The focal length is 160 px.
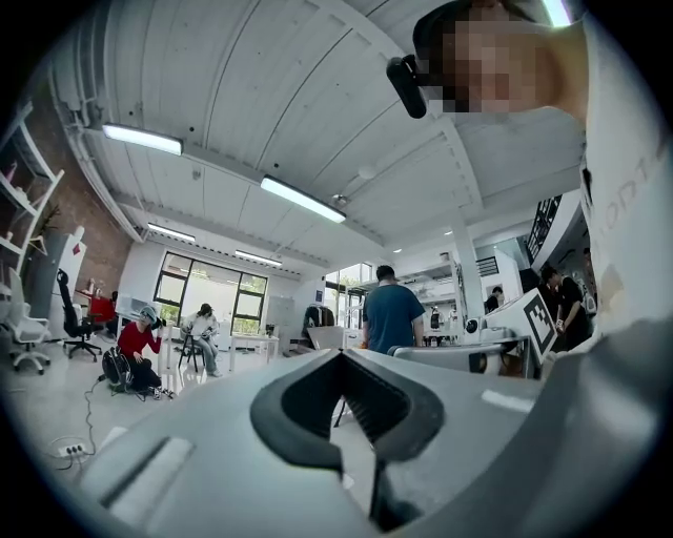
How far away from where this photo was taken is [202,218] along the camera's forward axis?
266.6 cm

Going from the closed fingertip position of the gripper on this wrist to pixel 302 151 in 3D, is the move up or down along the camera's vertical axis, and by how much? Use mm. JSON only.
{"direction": "up", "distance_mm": 1412}

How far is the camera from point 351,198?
7.383 feet

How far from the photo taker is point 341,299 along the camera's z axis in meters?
7.26

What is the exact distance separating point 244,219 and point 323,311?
4378mm

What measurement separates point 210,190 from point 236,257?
3.12m

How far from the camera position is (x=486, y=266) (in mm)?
5710

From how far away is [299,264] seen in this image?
199.80 inches

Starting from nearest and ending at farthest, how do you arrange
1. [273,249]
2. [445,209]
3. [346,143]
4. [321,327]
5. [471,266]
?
[346,143] → [471,266] → [445,209] → [273,249] → [321,327]

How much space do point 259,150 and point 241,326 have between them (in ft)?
16.60

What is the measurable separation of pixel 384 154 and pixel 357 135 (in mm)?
390

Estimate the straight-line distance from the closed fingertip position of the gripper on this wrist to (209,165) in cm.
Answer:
231.7

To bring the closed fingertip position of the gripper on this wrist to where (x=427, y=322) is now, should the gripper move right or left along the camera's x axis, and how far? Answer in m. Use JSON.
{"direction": "right", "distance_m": 1.179}

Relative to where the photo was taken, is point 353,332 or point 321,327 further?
point 321,327

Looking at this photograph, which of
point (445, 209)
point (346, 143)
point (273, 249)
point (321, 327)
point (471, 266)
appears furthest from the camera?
point (321, 327)

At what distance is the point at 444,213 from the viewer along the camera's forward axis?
2329 mm

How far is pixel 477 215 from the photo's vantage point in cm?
192.8

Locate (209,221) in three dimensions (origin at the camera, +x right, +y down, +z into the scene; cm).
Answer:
(-277.7, -105.9, 280.3)

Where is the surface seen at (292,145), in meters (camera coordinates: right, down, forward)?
(-0.508, -1.393, 1.470)

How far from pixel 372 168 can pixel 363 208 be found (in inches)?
39.27

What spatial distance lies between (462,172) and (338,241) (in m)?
2.60

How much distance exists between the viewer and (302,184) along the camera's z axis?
202.7 cm

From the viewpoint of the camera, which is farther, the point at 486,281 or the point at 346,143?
the point at 486,281

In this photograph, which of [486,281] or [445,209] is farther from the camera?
[486,281]

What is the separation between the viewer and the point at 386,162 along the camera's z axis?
161.8 centimetres

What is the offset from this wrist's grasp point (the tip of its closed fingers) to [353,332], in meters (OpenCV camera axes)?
(0.265, 1.058, 2.585)

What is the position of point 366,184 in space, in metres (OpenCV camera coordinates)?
(0.380, -1.164, 1.983)
